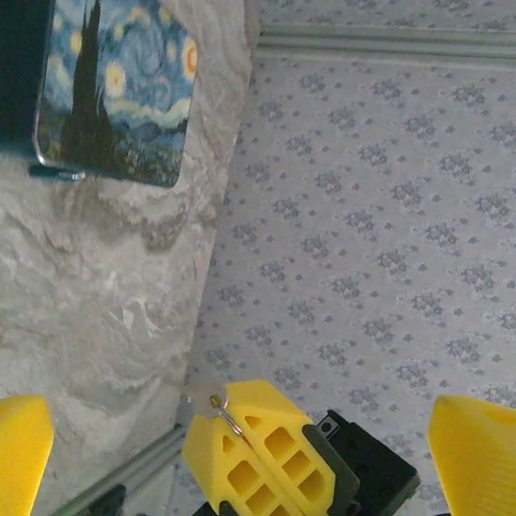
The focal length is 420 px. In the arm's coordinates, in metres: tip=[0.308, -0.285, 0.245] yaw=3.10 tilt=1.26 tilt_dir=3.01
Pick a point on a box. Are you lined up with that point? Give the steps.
Box: pixel (114, 90)
Spot straight below the gripper: left of the image
Error right in the image ≈ 0.190 m
Error up in the image ≈ 0.034 m
Image right, in the arm's axes = (cos(yaw), sin(yaw)) = (cos(3.10), sin(3.10)) = (-0.999, 0.042)
Image up, in the arm's axes = (-sin(yaw), cos(yaw)) = (-0.042, -0.999)
Move = error right × image right + error up × image up = 0.190 × (-0.999, 0.042) + 0.034 × (-0.042, -0.999) = (-0.191, -0.026) m
New position = tip + move = (0.308, -0.285) + (-0.191, -0.026) = (0.117, -0.311) m
Length of the move = √((-0.191)² + (-0.026)²) = 0.193 m
Lined up (within 0.02 m)? 0.193 ≥ 0.02, so no
